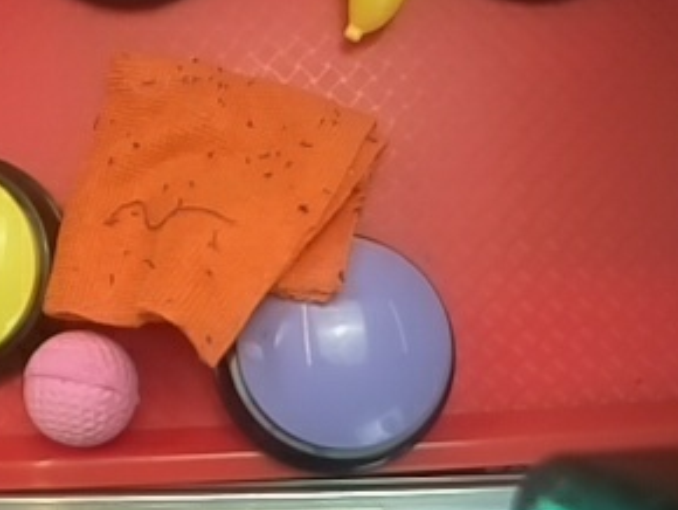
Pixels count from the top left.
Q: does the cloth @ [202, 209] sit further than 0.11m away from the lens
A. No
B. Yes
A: B. Yes
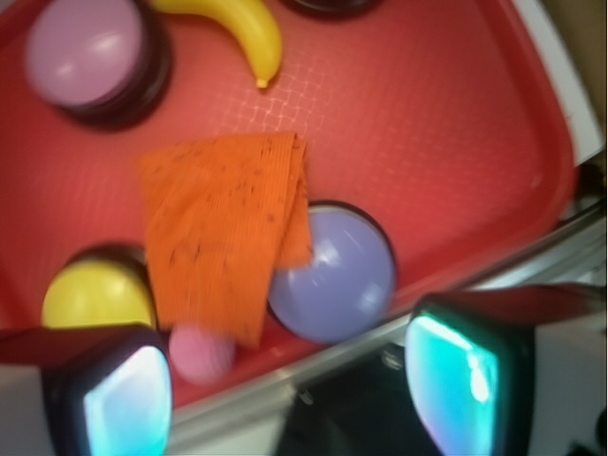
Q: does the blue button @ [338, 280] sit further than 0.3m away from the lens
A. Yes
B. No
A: B. No
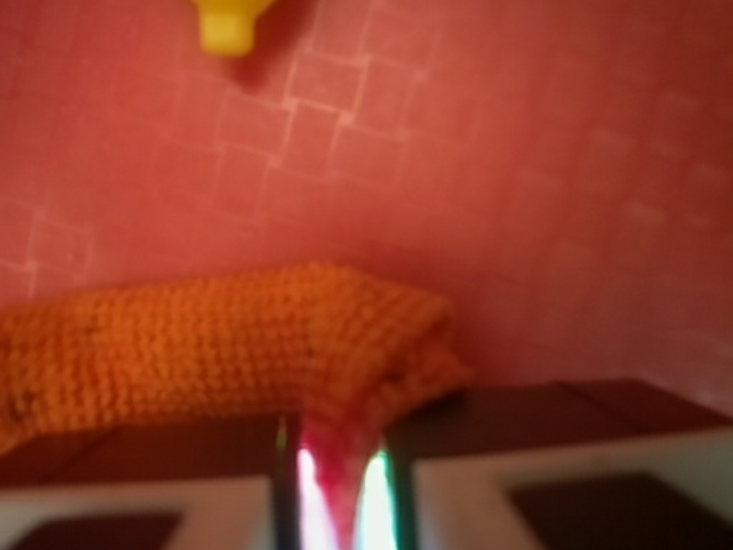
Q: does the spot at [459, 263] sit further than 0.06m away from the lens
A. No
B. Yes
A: B. Yes
